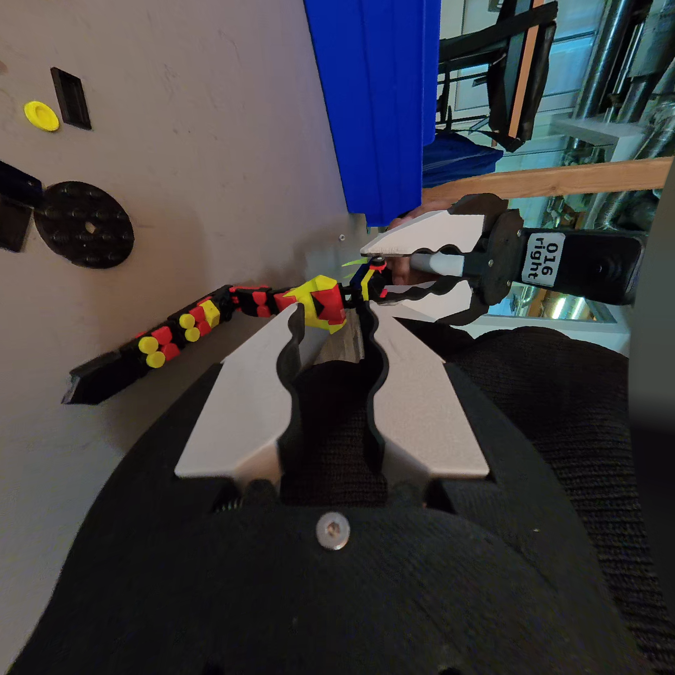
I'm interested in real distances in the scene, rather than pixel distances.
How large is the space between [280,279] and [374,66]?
21.7cm

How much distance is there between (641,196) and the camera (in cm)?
295.2

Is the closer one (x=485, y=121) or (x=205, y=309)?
(x=205, y=309)

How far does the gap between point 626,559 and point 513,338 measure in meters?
0.18

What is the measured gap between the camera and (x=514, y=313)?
4.53 meters

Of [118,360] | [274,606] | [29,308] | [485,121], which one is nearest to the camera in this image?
[274,606]

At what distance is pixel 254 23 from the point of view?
7.57 inches

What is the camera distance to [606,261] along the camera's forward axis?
0.18 m

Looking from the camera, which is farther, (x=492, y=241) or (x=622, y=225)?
(x=622, y=225)

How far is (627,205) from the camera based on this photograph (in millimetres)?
3059

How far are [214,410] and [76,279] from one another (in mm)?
88

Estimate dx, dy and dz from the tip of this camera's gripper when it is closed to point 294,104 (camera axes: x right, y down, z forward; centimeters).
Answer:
(-3.8, -18.8, 9.4)

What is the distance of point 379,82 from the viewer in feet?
0.89

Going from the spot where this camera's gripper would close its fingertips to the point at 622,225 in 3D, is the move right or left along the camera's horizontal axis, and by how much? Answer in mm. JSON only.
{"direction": "right", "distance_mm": 3116}

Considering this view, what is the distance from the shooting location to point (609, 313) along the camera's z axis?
277.2 cm

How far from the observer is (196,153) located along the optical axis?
15.8 centimetres

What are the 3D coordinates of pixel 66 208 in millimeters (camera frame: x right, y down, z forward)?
(-99, -47, 104)

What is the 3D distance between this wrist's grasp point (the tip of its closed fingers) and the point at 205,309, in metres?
0.07

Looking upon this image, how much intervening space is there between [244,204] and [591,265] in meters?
0.24

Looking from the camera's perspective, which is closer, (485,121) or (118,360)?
(118,360)

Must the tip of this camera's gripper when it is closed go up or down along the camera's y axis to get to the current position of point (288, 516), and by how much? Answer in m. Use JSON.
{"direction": "down", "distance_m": 0.047}

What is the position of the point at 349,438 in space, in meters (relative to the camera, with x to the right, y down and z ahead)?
(0.010, 0.082, 0.229)

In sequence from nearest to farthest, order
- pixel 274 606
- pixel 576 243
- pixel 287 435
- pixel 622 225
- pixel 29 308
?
pixel 274 606 → pixel 287 435 → pixel 29 308 → pixel 576 243 → pixel 622 225

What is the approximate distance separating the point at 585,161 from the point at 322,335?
5954 mm

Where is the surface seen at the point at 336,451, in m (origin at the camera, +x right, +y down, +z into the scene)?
(0.000, 0.089, 0.221)

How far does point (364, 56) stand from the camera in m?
0.26

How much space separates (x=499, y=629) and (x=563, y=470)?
0.19 meters
